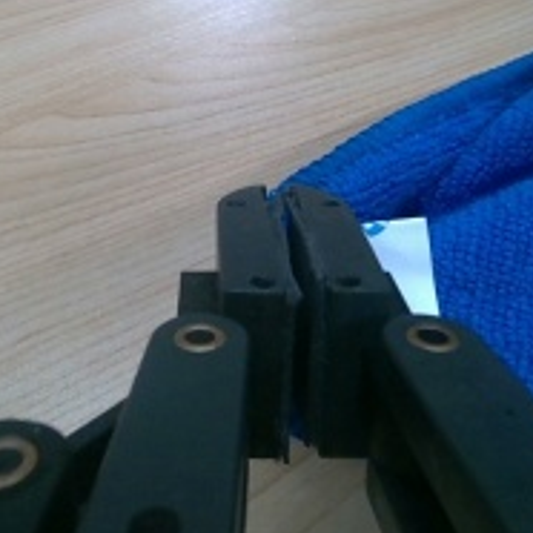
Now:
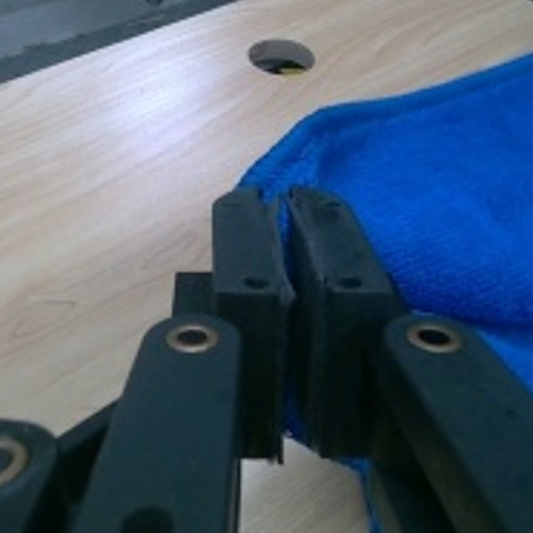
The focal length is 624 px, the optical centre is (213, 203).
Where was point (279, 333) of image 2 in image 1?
on the gripper
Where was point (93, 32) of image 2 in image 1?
out of view
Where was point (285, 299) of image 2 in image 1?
on the gripper
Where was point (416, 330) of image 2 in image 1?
on the gripper
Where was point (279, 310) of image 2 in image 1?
on the gripper
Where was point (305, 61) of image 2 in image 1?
out of view
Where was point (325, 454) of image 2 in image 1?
on the gripper
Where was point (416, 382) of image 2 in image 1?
on the gripper
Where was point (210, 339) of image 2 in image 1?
on the gripper
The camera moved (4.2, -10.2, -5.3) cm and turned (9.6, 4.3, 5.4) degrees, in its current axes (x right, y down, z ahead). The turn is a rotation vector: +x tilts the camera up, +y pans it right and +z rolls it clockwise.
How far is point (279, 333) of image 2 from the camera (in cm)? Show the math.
Match in image 1: it moves with the camera, so can't triangulate
Estimated depth ~ 8.1 cm
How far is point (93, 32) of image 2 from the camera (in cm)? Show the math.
Match in image 1: out of view, so can't triangulate
Estimated depth ~ 159.8 cm
